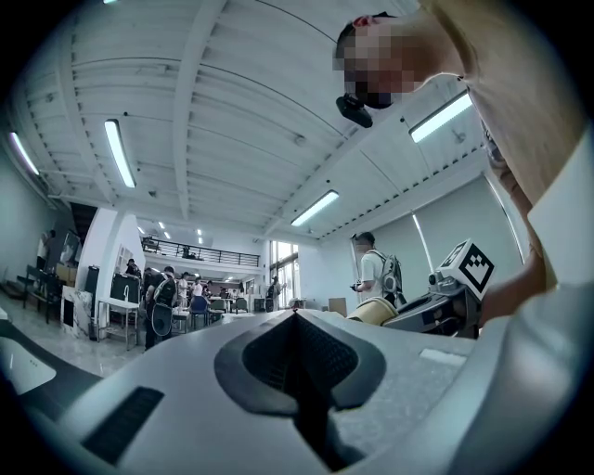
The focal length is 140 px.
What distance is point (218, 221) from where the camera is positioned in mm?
3065

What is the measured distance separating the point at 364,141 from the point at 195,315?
188.85 inches

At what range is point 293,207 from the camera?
107.95 inches

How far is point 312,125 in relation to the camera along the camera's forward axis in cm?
140.3

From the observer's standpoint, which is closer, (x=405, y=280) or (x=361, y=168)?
(x=361, y=168)

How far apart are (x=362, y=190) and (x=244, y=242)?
13.239 feet

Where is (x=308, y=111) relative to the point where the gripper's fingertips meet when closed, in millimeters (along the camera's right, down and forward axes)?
(135, -1473, 1133)

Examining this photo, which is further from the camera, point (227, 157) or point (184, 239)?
point (184, 239)

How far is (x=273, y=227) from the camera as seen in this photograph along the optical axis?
3279mm

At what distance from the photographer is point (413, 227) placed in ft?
8.40

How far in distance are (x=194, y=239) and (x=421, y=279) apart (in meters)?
6.43

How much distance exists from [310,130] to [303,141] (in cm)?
16.9

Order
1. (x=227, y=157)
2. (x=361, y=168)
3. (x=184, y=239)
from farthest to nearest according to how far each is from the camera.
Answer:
1. (x=184, y=239)
2. (x=361, y=168)
3. (x=227, y=157)

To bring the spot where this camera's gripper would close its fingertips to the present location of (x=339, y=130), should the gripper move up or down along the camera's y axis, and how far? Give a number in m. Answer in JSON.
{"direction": "up", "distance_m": 1.411}

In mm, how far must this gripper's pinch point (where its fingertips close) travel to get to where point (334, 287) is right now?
4240

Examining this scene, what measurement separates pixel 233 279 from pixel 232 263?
0.62 m

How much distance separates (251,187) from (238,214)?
991mm

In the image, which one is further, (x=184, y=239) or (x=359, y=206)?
(x=184, y=239)

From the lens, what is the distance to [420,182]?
2.21 meters

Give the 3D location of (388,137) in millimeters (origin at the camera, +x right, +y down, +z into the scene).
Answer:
(1280, -1391, 1470)

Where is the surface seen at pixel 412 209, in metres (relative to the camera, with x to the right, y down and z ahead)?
(2.534, -0.627, 2.479)

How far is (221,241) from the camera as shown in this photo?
443.5 centimetres

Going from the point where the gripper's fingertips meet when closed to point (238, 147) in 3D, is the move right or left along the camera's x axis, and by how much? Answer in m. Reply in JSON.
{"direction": "left", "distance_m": 0.781}

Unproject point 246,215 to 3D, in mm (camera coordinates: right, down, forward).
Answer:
(-1157, -523, 3137)

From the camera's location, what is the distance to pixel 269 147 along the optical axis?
1.66 m

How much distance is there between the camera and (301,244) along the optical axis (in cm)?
420.4

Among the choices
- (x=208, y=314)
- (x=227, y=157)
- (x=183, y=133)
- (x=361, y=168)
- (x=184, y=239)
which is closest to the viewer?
(x=183, y=133)
